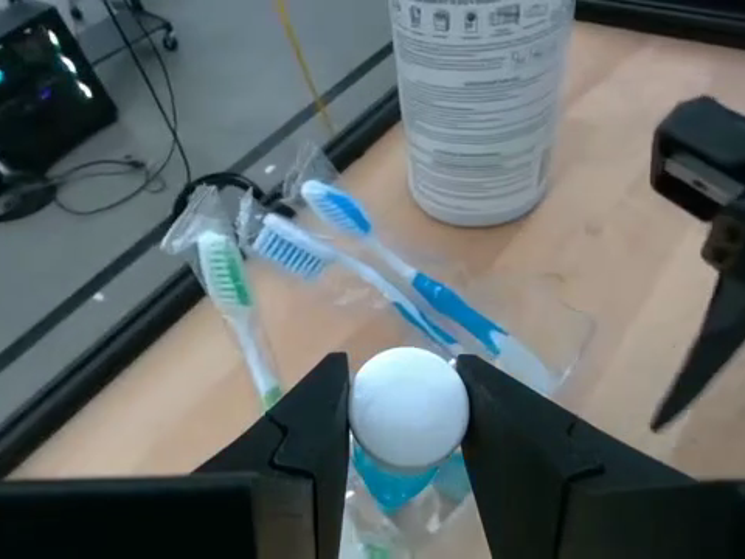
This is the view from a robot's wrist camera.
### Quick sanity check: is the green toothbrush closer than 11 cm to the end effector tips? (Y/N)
Y

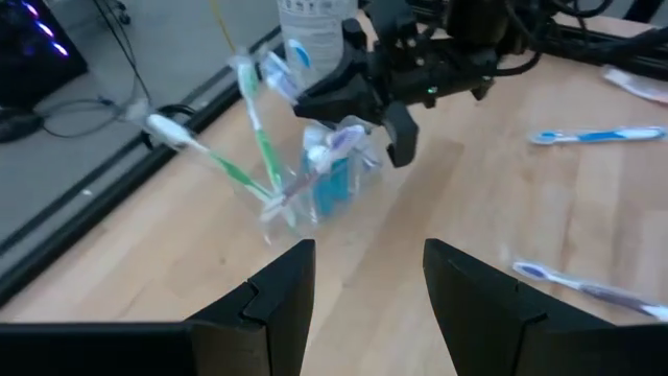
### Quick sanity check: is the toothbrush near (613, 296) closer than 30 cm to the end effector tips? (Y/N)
N

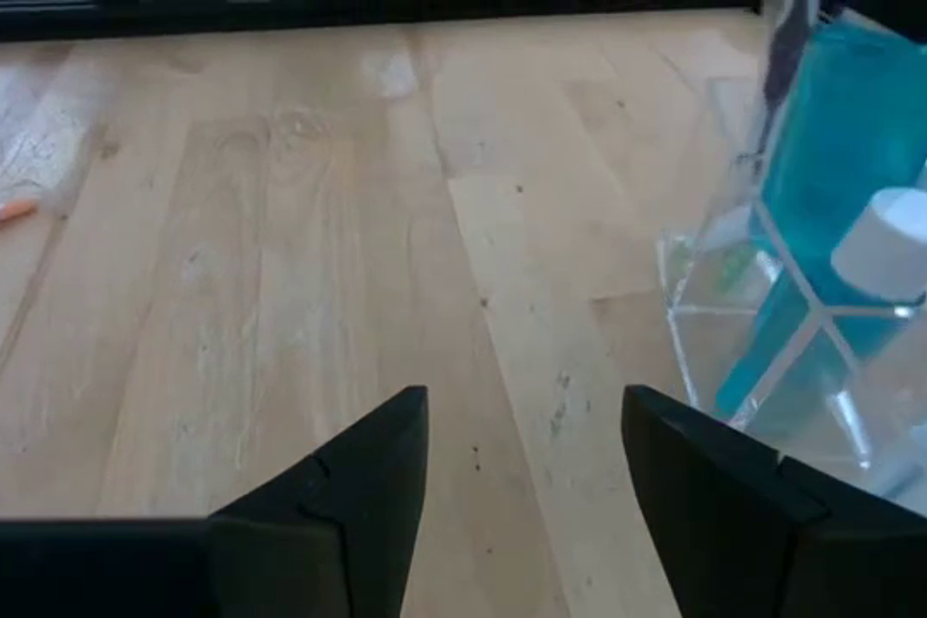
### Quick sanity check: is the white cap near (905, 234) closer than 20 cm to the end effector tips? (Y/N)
Y

